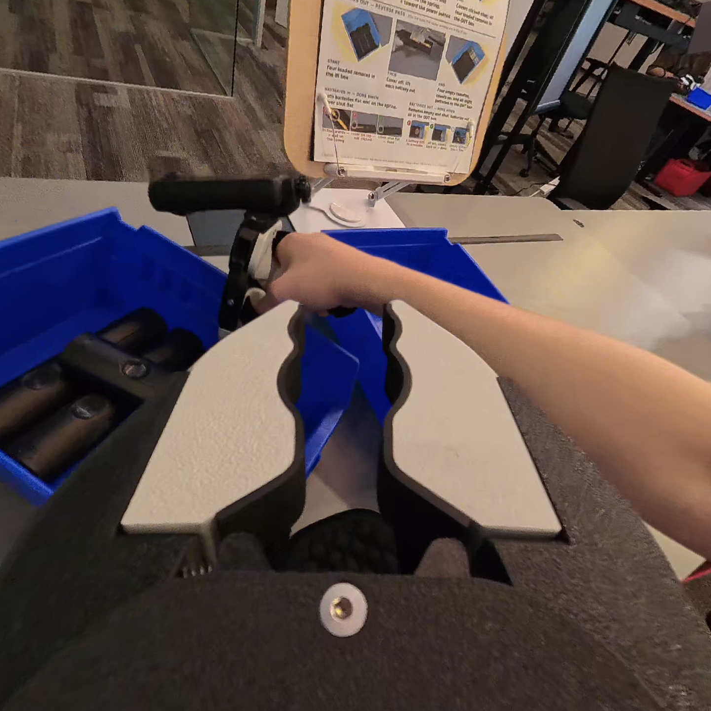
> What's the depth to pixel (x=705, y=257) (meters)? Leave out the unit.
1.22
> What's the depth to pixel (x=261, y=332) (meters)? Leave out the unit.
0.11
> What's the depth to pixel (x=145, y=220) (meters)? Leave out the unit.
0.56
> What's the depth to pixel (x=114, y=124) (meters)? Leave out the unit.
1.95
